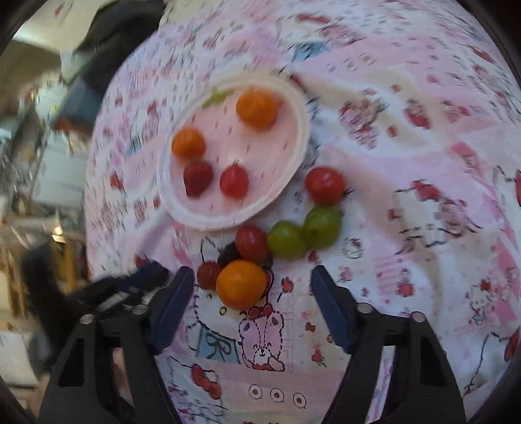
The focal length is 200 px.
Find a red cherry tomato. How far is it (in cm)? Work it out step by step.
Location: (234, 183)
Edge pixels: (230, 197), (238, 165)
Size in pixels = √((238 − 230)² + (197 − 165)²) = 33 px
Physical size ≈ 3.3 cm
Depth = focal length × physical size / size in pixels = 200 × 3.3 / 33 = 20.0 cm
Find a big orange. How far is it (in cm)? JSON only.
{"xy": [241, 283], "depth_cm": 14.9}
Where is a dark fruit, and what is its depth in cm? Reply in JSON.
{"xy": [208, 271], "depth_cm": 18.4}
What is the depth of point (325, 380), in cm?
10.8
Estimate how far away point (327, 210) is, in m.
0.14
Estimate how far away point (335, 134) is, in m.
0.17
